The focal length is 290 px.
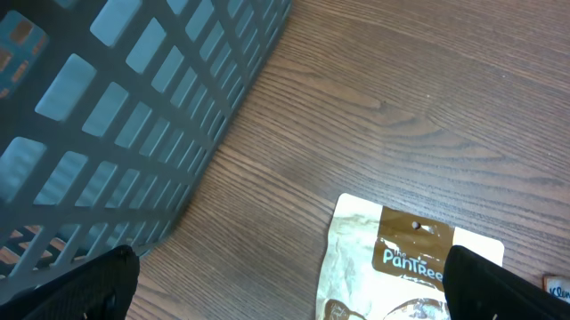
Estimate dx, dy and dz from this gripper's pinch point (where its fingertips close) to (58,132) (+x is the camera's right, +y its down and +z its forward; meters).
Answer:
(-0.095, -0.046, 0.025)

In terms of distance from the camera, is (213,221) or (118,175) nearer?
(118,175)

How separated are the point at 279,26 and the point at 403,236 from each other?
0.791 feet

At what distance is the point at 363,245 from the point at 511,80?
9.36 inches

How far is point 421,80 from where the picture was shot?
314mm

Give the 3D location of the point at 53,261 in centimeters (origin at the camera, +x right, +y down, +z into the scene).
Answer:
(-12.7, 5.5, 15.6)

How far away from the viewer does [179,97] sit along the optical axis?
0.19 metres

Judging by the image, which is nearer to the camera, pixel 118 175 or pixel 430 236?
pixel 118 175

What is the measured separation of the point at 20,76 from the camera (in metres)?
0.10

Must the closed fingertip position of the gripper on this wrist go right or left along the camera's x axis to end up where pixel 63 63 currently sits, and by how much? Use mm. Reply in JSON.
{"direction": "left", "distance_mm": 84}

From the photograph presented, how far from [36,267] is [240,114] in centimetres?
22.5

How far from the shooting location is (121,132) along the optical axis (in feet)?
0.51

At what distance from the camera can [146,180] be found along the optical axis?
0.652 feet

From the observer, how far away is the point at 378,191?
294mm

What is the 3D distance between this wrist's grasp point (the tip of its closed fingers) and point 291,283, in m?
0.21

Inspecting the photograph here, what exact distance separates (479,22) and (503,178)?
17.7cm

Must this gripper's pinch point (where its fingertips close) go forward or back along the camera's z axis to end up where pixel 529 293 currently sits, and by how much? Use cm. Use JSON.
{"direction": "back", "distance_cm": 3.1}

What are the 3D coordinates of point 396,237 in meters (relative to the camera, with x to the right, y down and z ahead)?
(0.103, 0.072, 0.269)

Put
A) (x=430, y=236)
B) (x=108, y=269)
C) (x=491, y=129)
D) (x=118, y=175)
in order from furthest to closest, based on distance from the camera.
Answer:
1. (x=491, y=129)
2. (x=430, y=236)
3. (x=118, y=175)
4. (x=108, y=269)

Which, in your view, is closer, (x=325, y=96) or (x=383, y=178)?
(x=383, y=178)

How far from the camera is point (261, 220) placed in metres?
0.30

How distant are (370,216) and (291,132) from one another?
4.71 inches

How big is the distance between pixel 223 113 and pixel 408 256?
0.21 meters

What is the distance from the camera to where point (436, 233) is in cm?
27.2

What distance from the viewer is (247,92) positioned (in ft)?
1.02

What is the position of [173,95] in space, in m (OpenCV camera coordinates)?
(-0.070, -0.041, 0.179)

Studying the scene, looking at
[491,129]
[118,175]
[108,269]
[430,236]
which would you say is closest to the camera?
[108,269]
